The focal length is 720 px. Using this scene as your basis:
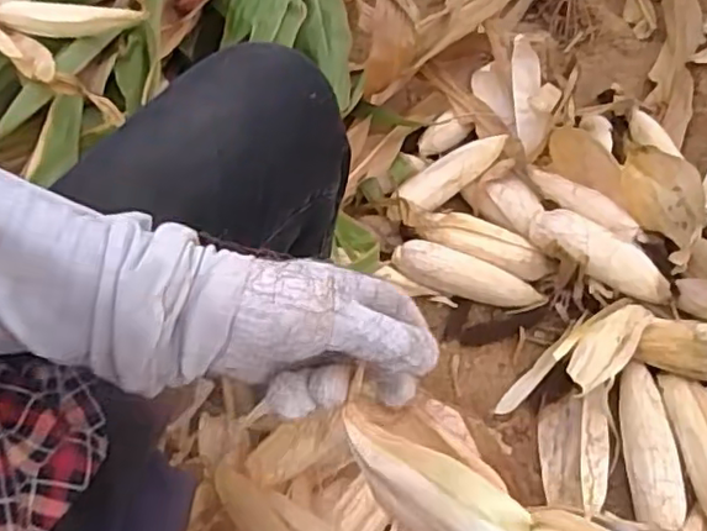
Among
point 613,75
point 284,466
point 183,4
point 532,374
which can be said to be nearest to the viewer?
point 284,466

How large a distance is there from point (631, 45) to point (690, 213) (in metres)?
0.468

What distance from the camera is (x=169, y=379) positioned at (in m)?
0.444

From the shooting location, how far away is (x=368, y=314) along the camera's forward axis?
432 millimetres

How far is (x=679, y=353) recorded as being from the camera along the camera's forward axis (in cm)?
86.7

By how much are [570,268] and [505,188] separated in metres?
0.161

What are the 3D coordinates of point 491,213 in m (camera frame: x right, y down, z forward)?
(0.200, -0.077, 1.019)

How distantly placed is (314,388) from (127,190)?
0.197 m

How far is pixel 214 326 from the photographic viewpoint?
0.411 meters

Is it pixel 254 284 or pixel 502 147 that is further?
pixel 502 147

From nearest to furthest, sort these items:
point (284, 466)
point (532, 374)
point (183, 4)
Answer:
point (284, 466), point (532, 374), point (183, 4)

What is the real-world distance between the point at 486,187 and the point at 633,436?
1.267 ft

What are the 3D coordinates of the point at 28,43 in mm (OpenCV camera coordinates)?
(-384, -269, 895)

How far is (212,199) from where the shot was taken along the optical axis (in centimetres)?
53.3

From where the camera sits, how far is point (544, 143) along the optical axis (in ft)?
3.300

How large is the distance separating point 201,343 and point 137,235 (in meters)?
0.071

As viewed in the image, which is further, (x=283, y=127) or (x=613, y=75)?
(x=613, y=75)

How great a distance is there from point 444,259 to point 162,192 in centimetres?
50.5

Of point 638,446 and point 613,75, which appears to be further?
point 613,75

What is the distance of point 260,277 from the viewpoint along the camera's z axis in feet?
1.368

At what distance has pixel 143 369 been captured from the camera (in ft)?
1.382

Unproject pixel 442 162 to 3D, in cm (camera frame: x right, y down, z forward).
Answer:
(13.0, -15.1, 102.6)

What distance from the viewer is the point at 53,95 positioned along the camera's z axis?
2.632ft
